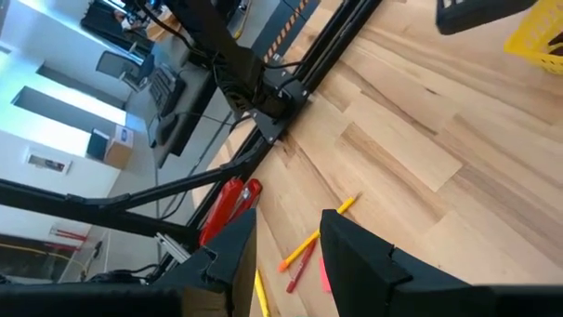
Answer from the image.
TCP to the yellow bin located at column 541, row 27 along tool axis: 8.3 inches
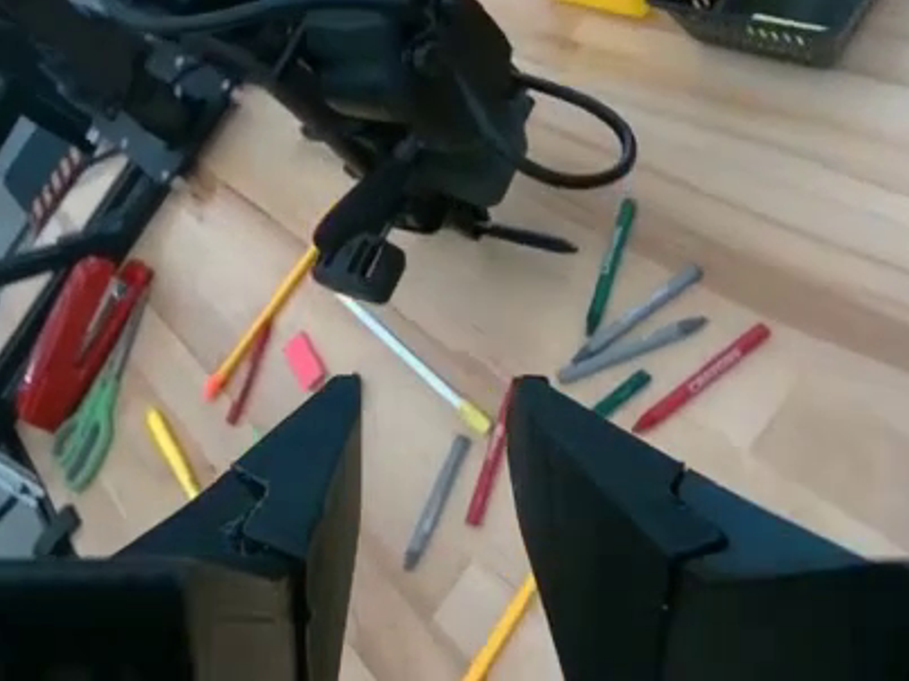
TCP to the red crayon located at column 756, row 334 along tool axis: 9.8 inches
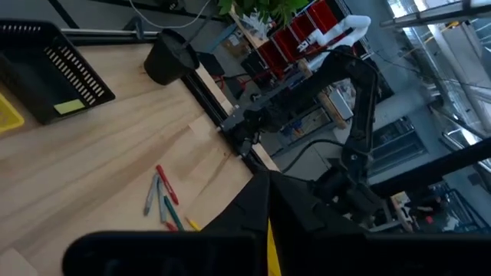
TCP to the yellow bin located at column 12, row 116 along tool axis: 7.0 inches
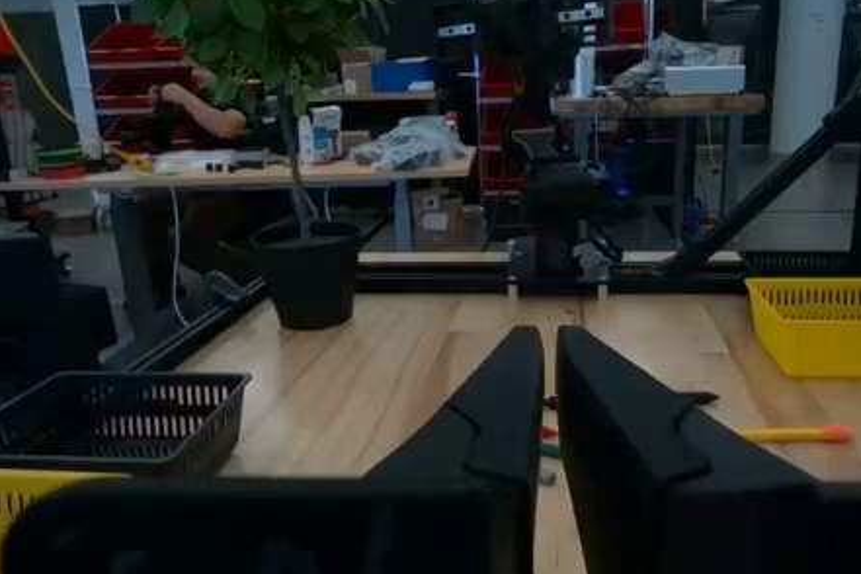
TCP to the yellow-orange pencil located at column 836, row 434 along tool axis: 11.1 inches
